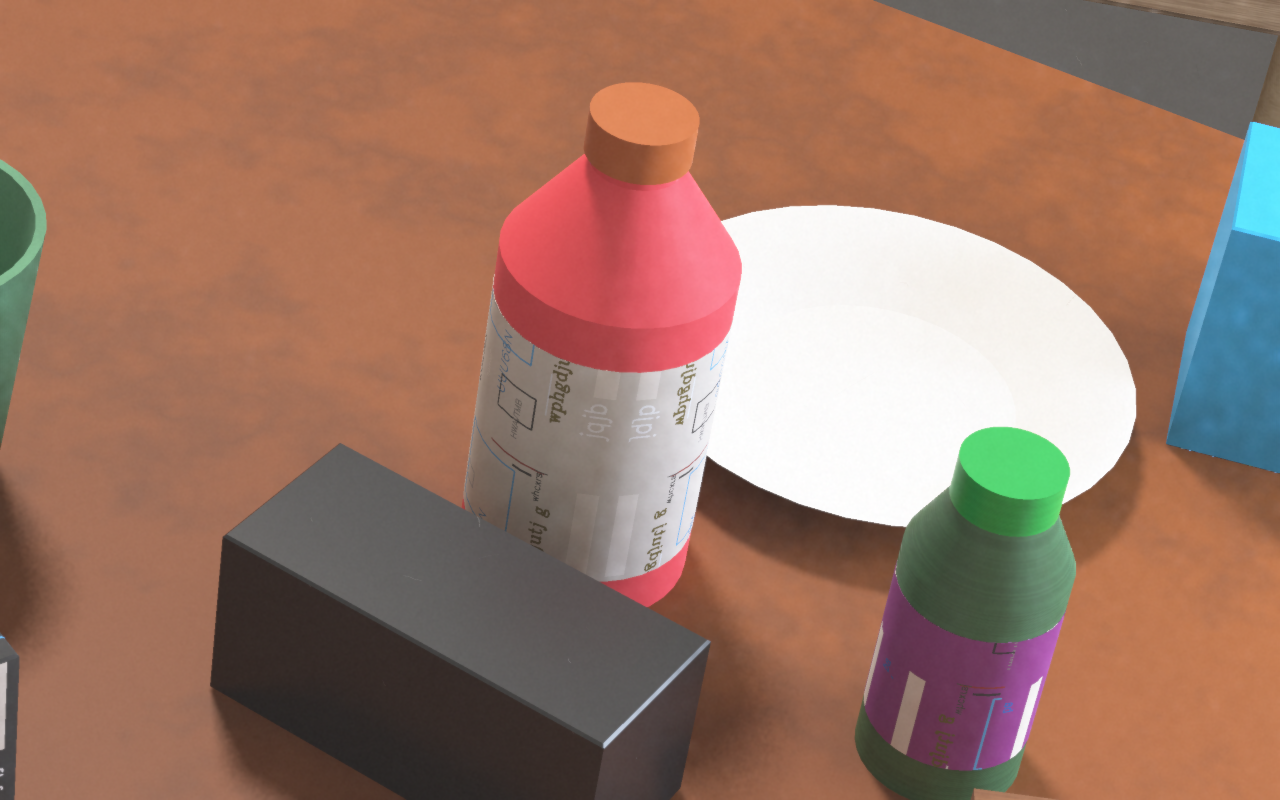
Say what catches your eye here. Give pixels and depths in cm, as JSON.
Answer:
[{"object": "block", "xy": [446, 648], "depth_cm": 88.1}, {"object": "plate", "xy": [903, 360], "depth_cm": 109.4}]

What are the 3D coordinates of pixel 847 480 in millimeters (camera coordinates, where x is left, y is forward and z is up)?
(-64, 1041, -25)

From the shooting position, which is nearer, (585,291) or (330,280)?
(585,291)

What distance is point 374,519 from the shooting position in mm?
916

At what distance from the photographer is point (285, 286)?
108.6cm

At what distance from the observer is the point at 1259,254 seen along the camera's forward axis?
103.5 cm

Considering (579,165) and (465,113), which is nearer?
(579,165)

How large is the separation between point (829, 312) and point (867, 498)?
103 millimetres

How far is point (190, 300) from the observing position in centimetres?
107.3

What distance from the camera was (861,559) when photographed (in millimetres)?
1020

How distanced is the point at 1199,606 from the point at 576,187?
0.246m

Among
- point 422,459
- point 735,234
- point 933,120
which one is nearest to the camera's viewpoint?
point 422,459

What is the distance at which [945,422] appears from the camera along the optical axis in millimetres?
1072

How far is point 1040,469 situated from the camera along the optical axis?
894 mm

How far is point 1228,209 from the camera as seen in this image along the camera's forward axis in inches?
42.33

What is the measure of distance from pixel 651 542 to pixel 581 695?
105 millimetres

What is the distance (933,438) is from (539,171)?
18.0cm

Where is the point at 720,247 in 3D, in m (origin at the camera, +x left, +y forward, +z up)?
(-0.022, 0.933, 0.042)
